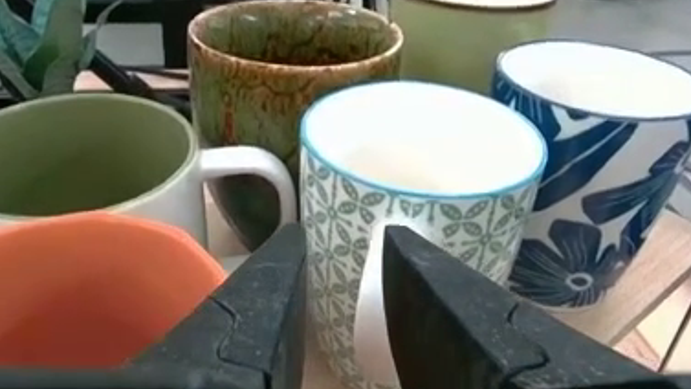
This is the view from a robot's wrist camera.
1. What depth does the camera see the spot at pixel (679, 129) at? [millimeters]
The depth is 251 mm.
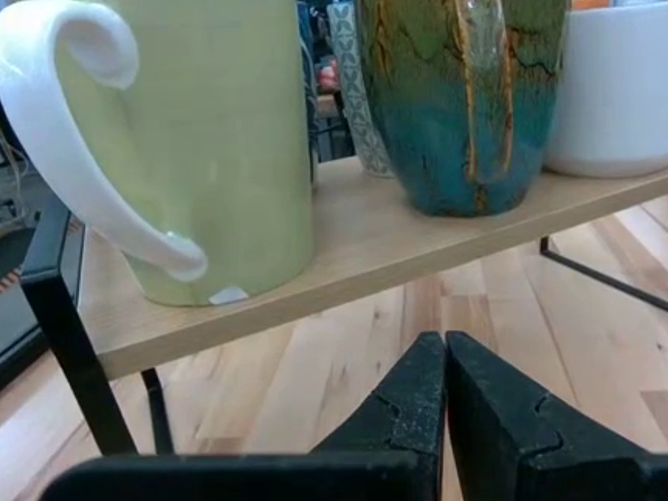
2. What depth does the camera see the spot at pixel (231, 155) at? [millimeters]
The depth is 179 mm.
